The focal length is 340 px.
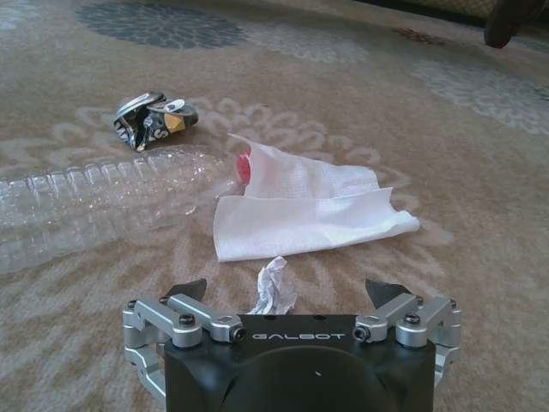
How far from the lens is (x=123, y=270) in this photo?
0.798 feet

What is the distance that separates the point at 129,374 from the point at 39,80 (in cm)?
44.3

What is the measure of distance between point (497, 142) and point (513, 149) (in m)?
0.026

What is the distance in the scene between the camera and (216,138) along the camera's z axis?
412 millimetres

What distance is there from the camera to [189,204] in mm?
293

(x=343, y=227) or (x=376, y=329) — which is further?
(x=343, y=227)

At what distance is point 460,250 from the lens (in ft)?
1.073

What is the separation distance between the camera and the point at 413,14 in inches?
64.18

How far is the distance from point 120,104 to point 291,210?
0.288 m

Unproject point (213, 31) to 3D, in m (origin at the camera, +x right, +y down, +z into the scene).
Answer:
(-0.134, -0.415, 0.783)

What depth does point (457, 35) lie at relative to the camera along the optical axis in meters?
1.330

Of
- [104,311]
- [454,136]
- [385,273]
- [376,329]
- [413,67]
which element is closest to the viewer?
[376,329]

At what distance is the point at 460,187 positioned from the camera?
417 millimetres

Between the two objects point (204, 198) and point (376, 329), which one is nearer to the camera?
point (376, 329)

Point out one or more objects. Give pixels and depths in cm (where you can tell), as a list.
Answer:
- small crumpled white scrap [275,290]: 23.4 cm
- ribbed clear plastic bottle [93,206]

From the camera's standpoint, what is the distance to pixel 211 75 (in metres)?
0.568

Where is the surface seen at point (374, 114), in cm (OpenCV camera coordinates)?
(17.1, -15.5, 55.2)

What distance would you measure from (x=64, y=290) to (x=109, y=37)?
22.94 inches
